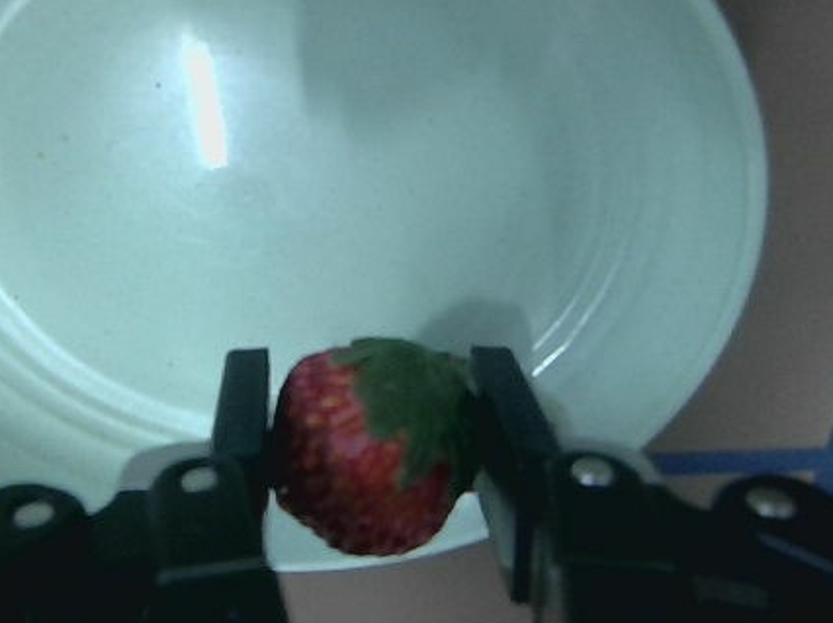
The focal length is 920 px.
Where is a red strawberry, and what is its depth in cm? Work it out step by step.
Location: (372, 442)
Opposite edges: (374, 338), (374, 553)
Apparent span = 553 - 338 = 215 px
Real span ≈ 3.3 cm
Distance from the camera = focal length · real span / apparent span = 920 · 3.3 / 215 = 14.1 cm
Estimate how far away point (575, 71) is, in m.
0.176
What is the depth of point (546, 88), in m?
0.181
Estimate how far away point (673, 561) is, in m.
0.090
